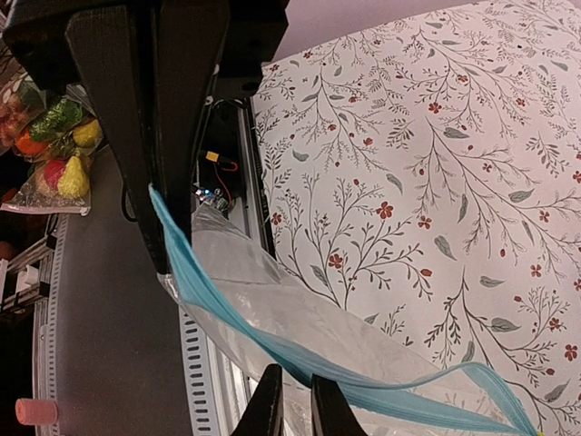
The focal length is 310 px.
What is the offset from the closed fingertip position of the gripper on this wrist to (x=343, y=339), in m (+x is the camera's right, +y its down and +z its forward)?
(0.050, 0.069, 0.193)

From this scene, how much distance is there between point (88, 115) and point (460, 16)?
2.483 feet

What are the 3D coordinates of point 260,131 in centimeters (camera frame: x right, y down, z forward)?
(-4.7, -12.7, 44.9)

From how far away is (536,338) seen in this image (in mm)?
215

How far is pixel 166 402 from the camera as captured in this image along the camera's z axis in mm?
318

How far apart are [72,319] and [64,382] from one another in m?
0.121

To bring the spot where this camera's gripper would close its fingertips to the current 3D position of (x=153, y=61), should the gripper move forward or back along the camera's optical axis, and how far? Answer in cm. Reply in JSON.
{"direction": "back", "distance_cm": 2.3}

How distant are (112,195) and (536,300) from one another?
2.188 ft

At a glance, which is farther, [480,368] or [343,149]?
[343,149]

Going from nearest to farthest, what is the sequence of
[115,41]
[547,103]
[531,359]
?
[115,41] → [531,359] → [547,103]

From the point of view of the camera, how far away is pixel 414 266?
29.2 cm

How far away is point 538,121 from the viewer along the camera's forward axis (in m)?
0.296

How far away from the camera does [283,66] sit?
0.501 m

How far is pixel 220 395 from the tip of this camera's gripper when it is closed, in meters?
0.269

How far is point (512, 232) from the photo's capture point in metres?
0.265

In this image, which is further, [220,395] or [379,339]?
[220,395]

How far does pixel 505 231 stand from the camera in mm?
269

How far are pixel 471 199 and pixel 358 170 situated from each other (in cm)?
13.8

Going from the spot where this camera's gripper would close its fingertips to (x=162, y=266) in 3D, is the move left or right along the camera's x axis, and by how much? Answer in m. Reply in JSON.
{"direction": "left", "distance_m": 0.039}

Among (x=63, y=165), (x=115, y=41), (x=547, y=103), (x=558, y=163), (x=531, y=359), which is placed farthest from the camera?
(x=63, y=165)

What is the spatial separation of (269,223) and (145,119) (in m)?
0.306

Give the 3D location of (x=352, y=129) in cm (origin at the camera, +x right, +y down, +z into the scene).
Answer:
(8.0, -11.4, 39.0)

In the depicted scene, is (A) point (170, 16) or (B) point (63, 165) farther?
(B) point (63, 165)

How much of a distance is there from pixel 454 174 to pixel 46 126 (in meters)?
0.707

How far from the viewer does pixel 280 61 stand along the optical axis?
0.515 meters

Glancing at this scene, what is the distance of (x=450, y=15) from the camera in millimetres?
426

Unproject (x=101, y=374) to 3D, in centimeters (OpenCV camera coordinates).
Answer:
(-29.1, 24.2, 36.9)
